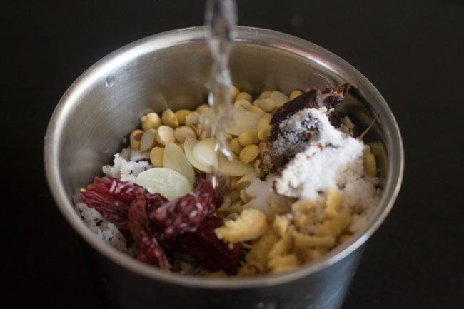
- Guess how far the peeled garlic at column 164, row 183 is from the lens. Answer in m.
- ~0.278 m.
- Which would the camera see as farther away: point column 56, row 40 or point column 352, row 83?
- Point column 56, row 40.
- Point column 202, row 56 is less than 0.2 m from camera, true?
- No.
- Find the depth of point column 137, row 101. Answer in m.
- ~0.301 m.
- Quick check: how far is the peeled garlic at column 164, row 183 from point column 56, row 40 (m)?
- ~0.108 m.
